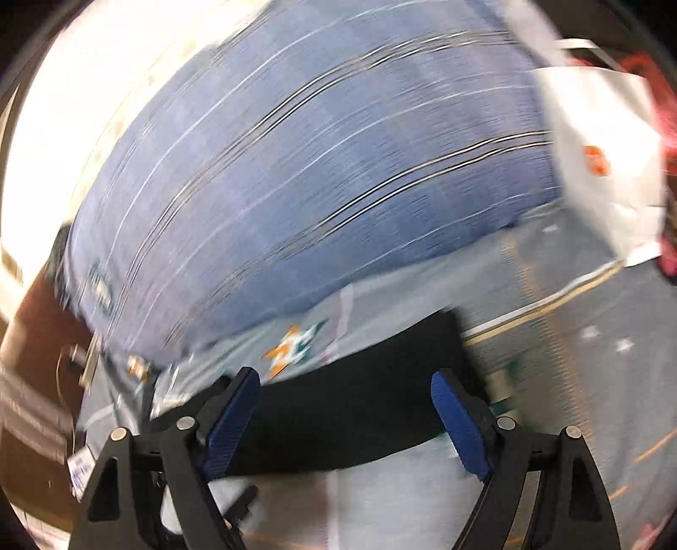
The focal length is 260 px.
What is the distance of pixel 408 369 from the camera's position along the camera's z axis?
0.818ft

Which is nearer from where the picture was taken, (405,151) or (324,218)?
(405,151)

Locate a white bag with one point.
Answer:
[605,161]

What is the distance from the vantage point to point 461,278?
29.0cm

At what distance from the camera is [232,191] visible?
0.320 m

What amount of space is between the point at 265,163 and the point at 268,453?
0.369 metres

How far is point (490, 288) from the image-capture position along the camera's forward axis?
0.262 meters

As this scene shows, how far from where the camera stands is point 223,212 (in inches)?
13.27

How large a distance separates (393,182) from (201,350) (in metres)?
0.494

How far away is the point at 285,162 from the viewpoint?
29.7 cm

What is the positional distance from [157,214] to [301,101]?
0.965 feet

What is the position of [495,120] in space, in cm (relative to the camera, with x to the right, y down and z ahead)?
(19.8, -23.1, 23.3)

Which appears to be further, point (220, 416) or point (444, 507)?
point (444, 507)

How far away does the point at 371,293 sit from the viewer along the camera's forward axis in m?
0.361

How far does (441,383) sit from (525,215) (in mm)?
336

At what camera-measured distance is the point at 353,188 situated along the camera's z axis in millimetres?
308

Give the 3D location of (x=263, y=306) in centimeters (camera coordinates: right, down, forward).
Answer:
(-13.6, 1.5, 43.6)

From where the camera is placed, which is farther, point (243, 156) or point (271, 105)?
point (243, 156)
